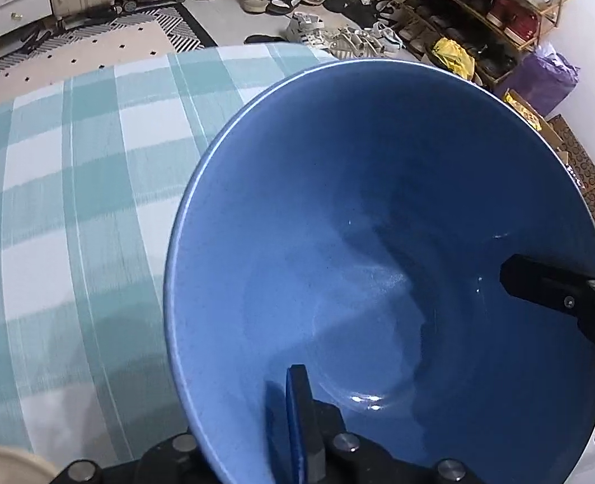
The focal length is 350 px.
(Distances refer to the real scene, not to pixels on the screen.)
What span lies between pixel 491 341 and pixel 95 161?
38.2 centimetres

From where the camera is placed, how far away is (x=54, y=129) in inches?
12.63

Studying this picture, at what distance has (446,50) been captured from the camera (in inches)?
39.23

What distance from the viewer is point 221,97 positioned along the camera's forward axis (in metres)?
0.40

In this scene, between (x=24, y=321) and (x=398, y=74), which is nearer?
(x=398, y=74)

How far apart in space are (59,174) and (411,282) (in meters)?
0.35

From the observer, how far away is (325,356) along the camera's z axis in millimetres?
153

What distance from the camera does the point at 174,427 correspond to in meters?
0.23

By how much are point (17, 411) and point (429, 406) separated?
12.31 inches

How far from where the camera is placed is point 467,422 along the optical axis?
136 millimetres

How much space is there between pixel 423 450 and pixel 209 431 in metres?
0.12

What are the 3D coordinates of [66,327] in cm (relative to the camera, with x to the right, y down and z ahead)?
(-19.7, 6.8, 23.8)

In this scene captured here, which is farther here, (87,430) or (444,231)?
(87,430)

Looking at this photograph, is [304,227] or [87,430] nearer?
[304,227]

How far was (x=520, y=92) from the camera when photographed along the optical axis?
1.08 metres

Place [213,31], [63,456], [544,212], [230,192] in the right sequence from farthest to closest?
[213,31] > [63,456] > [544,212] > [230,192]

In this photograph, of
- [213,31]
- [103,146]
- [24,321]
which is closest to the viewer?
[24,321]

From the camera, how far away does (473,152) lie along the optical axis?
0.460 ft

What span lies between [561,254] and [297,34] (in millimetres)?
1397

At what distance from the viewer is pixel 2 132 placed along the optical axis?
300mm

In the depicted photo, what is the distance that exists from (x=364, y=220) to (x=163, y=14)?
1.60 m

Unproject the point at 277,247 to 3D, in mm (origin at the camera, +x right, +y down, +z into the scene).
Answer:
(-8, 2, 136)

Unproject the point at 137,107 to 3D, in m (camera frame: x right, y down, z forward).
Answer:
(-0.187, -0.169, 0.363)
